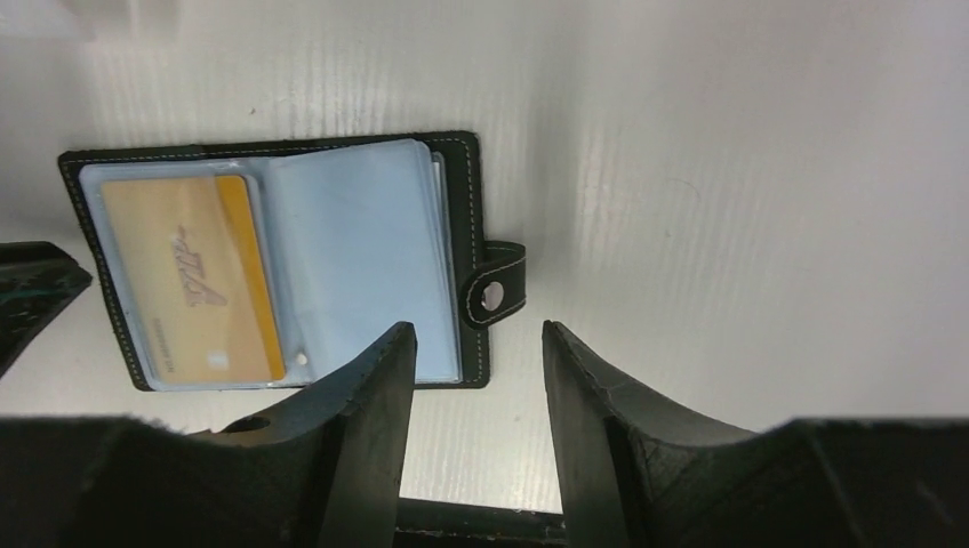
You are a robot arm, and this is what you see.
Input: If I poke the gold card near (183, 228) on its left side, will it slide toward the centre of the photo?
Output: yes
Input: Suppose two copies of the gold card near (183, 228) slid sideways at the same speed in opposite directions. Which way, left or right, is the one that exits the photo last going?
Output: right
